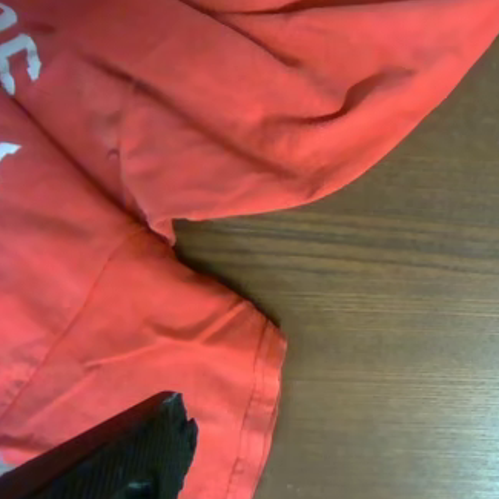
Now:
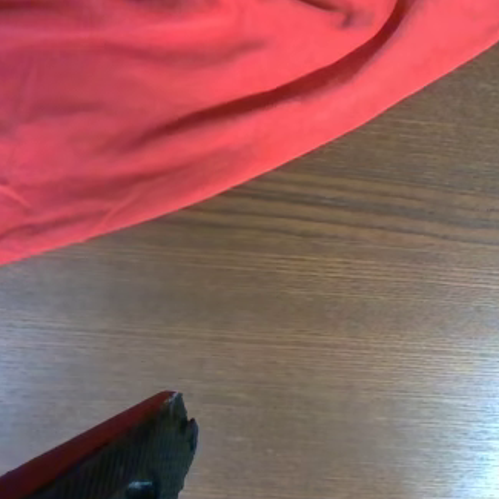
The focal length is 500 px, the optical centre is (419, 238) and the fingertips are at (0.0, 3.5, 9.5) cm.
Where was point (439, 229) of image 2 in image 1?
[450, 261]
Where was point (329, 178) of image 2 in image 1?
[341, 216]
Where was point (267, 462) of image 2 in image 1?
[288, 498]
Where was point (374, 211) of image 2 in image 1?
[385, 246]
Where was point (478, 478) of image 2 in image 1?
out of view
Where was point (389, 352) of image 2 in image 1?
[405, 384]
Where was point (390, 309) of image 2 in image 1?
[405, 341]
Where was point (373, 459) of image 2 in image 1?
[393, 492]
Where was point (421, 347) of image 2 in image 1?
[437, 378]
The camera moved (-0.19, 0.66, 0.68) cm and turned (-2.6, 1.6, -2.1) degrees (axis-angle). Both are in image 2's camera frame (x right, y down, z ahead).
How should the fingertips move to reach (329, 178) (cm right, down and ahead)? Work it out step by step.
Same point in image 1: (341, 216)
Lens distortion: small
Corrected for the turn = (341, 216) rotated by (2.6, -1.6, 2.1) degrees = (328, 190)
Shift in y = 190 - 178 = 12 px
Pixels from centre = 190 - 238 = -48 px
Depth = (focal length * move down - pixels from centre * move ahead) / shift = (500 * 0.66 - (-48) * 0.68) / 12 = (330 - (-32.64)) / 12 = 362.64 / 12 = 30.2 cm
Right of the camera = (x - centre x) * depth / focal length = (329 - 419) * 30.2 / 500 = -5.4 cm
Down from the camera = (y - centre y) * depth / focal length = (178 - 238) * 30.2 / 500 = -3.6 cm
From the fingertips = (right, down, depth) - fingertips = (-5.4, -3.6, 30.2) - (0.0, 3.5, 9.5) = (-5.4, -7.1, 20.7) cm
Would the fingertips close on that exact spot? no
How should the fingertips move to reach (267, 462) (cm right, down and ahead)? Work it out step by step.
Same point in image 1: (288, 498)
Lens distortion: small
Corrected for the turn = (288, 498) rotated by (2.6, -1.6, 2.1) degrees = (267, 467)
Shift in y = 467 - 462 = 5 px, too small to triangulate
Depth by eye ~ 31.4 cm
Right of the camera = (x - centre x) * depth / focal length = (267 - 419) * 31.4 / 500 = -9.5 cm
Down from the camera = (y - centre y) * depth / focal length = (462 - 238) * 31.4 / 500 = 14.1 cm
From the fingertips = (right, down, depth) - fingertips = (-9.5, 14.1, 31.4) - (0.0, 3.5, 9.5) = (-9.5, 10.6, 21.9) cm
Would the fingertips close on that exact spot? no
